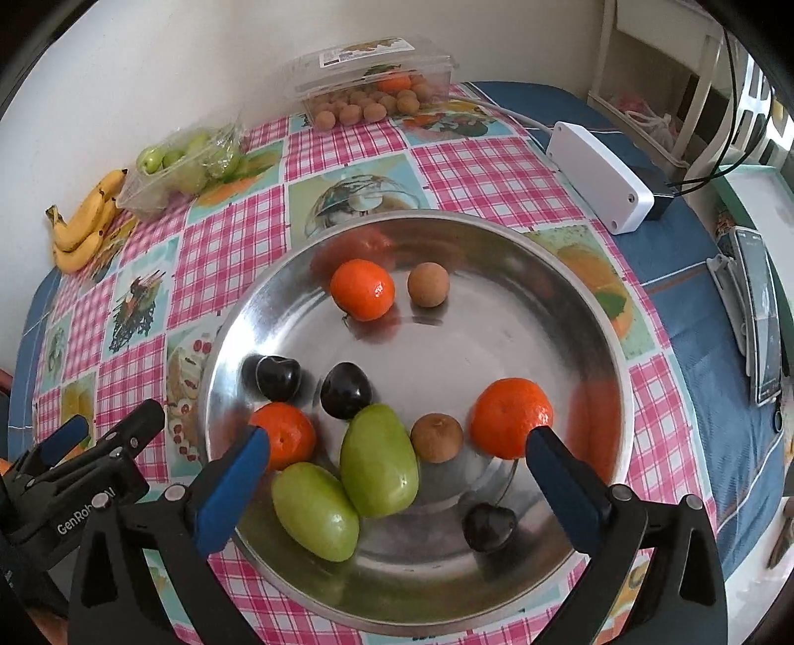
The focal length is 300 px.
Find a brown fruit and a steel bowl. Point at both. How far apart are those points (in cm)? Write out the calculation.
Brown fruit: at (436, 435), depth ≈ 13.8 cm
Steel bowl: at (516, 314), depth ≈ 17.5 cm
Offset in the image plane ≈ 8.1 cm
Depth offset = 17.5 - 13.8 = 3.7 cm
Total distance = sqrt(offset in the image plane^2 + depth offset^2) = sqrt(8.1^2 + 3.7^2) = 8.9 cm
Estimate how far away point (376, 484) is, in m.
0.122
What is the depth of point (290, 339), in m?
0.185
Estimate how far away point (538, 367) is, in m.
0.164
